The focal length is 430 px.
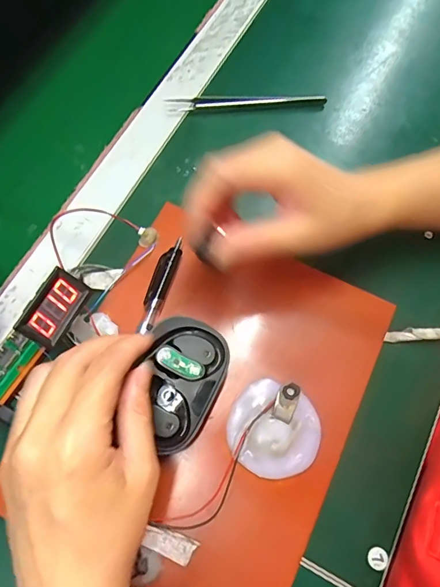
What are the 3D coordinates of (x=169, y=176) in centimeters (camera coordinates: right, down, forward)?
(-4.5, -10.3, 38.1)

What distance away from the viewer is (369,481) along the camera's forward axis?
0.330 meters

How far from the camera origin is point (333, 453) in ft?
1.071

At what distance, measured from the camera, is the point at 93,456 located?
0.644 ft

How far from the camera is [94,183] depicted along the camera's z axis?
37.6 centimetres

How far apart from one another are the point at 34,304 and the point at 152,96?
0.238 m

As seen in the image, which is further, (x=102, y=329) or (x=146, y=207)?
(x=146, y=207)

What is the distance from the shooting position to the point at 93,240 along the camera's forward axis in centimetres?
34.9

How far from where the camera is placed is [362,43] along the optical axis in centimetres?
44.1

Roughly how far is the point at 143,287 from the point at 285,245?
0.120 m

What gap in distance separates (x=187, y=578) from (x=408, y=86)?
455 millimetres

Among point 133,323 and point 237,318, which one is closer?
point 133,323

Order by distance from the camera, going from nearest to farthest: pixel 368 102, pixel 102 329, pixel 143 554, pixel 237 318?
pixel 143 554 < pixel 102 329 < pixel 237 318 < pixel 368 102

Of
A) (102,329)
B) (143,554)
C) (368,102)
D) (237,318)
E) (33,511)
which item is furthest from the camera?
(368,102)

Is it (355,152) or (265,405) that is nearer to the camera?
(265,405)

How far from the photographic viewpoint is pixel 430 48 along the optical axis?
1.426 ft

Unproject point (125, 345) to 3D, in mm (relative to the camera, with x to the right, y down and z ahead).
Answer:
(-51, 28, 233)

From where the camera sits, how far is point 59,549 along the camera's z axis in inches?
7.61

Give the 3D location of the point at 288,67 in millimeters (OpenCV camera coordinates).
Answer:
(72, -237, 452)

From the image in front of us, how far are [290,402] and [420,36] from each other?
40.1 cm

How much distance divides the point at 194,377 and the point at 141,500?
8.3cm

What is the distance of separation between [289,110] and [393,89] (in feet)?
0.344

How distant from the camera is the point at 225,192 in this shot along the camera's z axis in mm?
240
